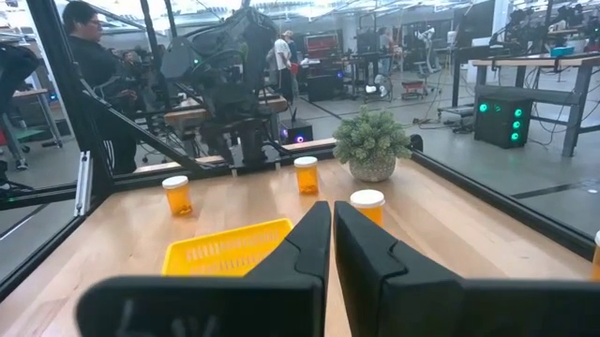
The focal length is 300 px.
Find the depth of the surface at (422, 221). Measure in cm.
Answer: 45.3 centimeters
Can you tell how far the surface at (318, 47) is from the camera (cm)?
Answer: 439.4 centimeters
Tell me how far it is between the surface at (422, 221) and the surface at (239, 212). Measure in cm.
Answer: 30.6 centimeters
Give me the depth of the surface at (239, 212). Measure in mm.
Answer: 540 millimeters
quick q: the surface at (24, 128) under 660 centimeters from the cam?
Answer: yep
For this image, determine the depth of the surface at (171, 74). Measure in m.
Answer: 0.556 meters
